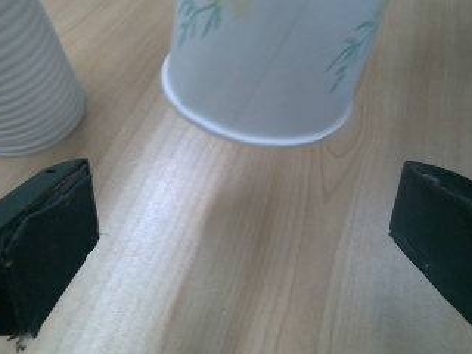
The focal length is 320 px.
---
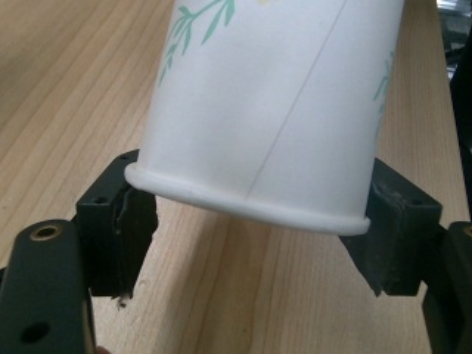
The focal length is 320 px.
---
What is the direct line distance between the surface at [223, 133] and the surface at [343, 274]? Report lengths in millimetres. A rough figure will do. ~98 mm.
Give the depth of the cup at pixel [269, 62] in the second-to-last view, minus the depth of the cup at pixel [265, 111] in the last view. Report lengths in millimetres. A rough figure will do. 26 mm.
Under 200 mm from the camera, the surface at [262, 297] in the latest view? Yep.
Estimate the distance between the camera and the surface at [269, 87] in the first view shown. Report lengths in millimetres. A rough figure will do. ~92 mm.
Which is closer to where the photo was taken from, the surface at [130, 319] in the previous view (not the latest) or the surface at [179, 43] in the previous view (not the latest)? The surface at [179, 43] in the previous view (not the latest).
